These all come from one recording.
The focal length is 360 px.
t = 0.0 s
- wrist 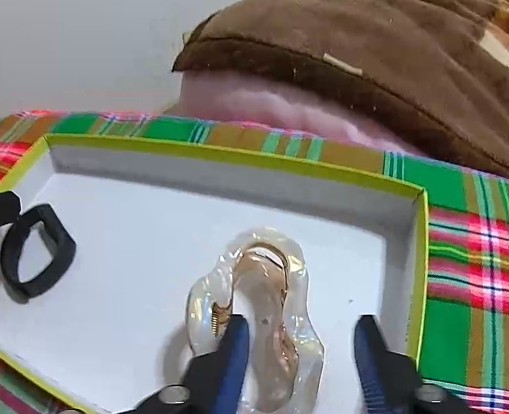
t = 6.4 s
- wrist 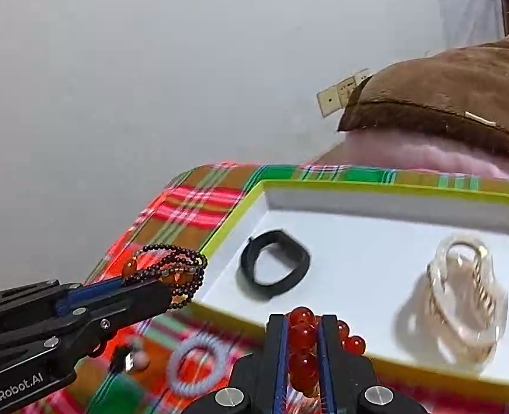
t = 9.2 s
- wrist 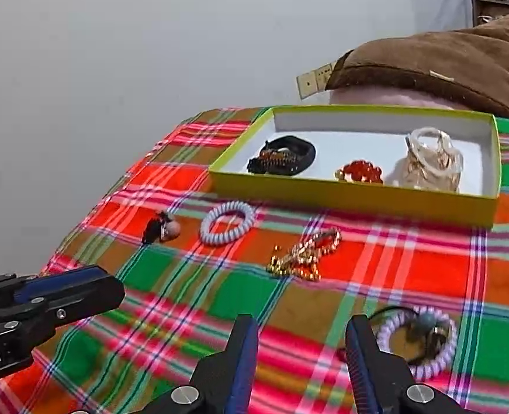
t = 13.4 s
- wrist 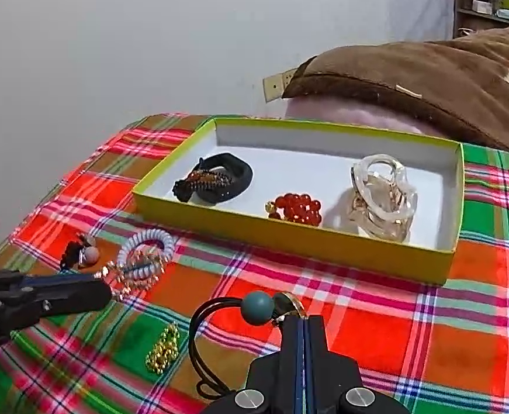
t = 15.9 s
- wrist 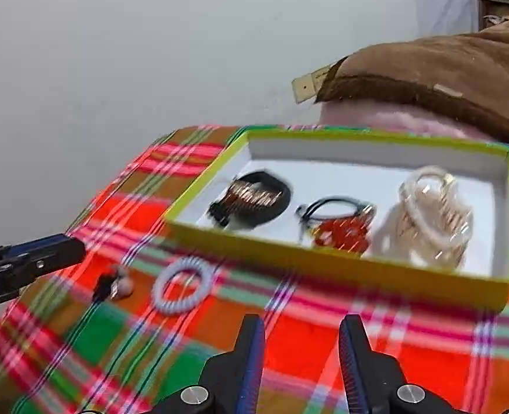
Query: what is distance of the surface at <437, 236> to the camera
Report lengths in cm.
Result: 20.2 cm from the camera.
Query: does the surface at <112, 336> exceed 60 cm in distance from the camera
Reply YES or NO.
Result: NO.
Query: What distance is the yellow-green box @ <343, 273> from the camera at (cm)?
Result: Close to 23.2 cm.
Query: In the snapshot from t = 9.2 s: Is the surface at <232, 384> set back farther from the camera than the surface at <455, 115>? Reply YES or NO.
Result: NO.
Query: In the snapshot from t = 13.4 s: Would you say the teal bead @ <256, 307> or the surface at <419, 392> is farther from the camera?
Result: The surface at <419, 392>, it's more distant.
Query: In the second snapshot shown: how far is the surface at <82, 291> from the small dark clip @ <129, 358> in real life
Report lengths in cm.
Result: Around 14.1 cm.
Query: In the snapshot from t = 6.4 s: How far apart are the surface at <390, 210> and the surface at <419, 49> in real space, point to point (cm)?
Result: The distance is about 133.8 cm.
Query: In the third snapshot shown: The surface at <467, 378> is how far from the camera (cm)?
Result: The camera is 16.5 cm from the surface at <467, 378>.
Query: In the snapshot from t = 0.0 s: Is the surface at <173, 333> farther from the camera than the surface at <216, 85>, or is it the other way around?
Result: The surface at <216, 85> is farther.
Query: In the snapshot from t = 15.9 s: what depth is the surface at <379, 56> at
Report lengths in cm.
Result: About 50.1 cm.
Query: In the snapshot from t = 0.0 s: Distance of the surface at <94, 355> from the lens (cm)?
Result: It's 16.1 cm away.
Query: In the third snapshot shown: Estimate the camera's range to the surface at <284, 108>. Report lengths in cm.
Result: Somewhere near 45.4 cm.
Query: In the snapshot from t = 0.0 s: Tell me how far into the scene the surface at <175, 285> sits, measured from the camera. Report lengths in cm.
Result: About 18.5 cm.
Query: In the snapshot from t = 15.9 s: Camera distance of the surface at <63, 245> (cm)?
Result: It's 22.5 cm away.
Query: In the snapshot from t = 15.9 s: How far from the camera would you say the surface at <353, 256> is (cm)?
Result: The depth is 21.6 cm.
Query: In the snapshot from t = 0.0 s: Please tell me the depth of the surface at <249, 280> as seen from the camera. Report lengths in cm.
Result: 17.9 cm.
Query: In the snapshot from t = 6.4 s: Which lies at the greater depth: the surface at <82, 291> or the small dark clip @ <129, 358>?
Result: Farther: the small dark clip @ <129, 358>
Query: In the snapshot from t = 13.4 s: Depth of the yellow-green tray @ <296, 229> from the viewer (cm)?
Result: Its depth is about 24.7 cm.
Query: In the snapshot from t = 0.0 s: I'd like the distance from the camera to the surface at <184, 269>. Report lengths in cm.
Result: I'd say 19.2 cm.
